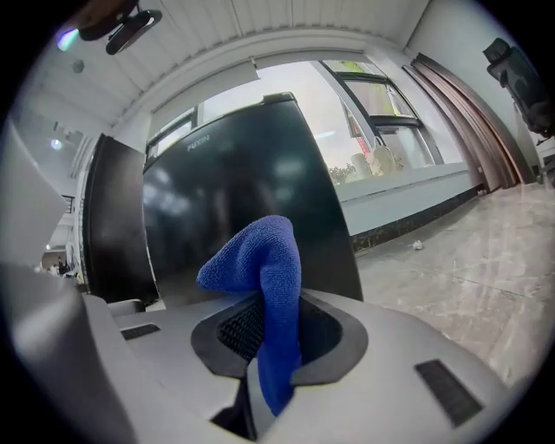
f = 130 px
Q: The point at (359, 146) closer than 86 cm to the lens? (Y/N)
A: N
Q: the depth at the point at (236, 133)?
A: Its depth is about 20 cm.
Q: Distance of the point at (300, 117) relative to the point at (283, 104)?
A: Roughly 5 cm in a straight line.
